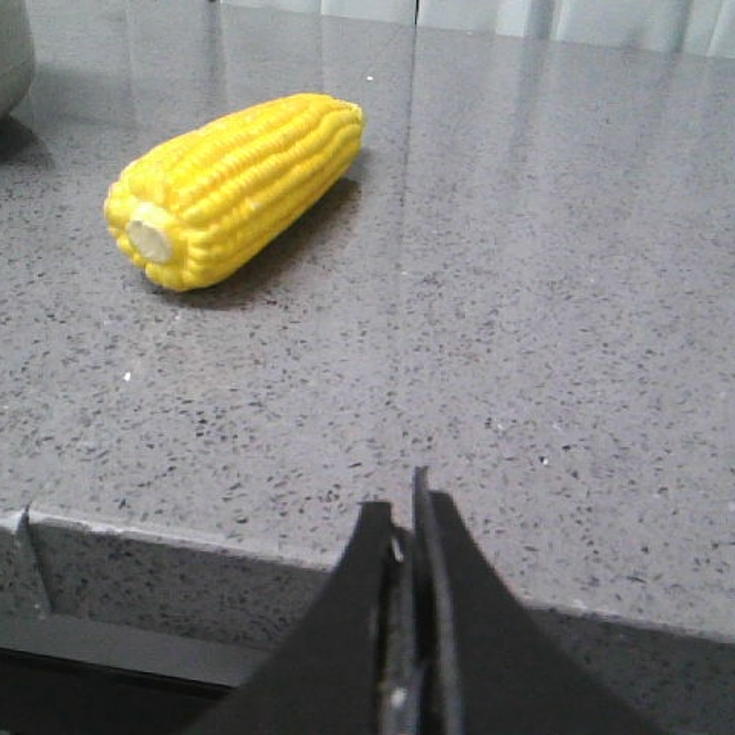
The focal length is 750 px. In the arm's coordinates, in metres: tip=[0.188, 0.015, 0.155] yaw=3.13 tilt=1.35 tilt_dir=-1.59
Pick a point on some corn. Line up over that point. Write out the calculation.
Corn: at (193, 207)
Spot straight below the gripper: below the picture
Error right in the picture ≈ -0.069 m
Error up in the picture ≈ 0.155 m
Picture right, in the arm's axes = (cos(yaw), sin(yaw)) = (cos(3.13), sin(3.13)) = (-1.000, 0.012)
Picture up, in the arm's axes = (-sin(yaw), cos(yaw)) = (-0.012, -1.000)
Move = error right × picture right + error up × picture up = -0.069 × (-1.000, 0.012) + 0.155 × (-0.012, -1.000) = (0.067, -0.156) m
Goal = tip + move = (0.188, 0.015) + (0.067, -0.156) = (0.255, -0.141) m
Distance to move = √(0.067² + (-0.156)²) = 0.170 m
Lined up already (within 0.02 m)? 0.170 ≥ 0.02, so no
